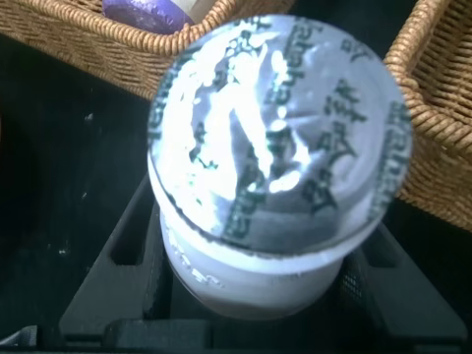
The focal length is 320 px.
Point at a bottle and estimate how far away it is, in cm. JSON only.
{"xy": [280, 138], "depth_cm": 5.2}
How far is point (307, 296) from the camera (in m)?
0.08
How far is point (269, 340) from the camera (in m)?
0.15
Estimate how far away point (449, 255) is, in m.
0.15
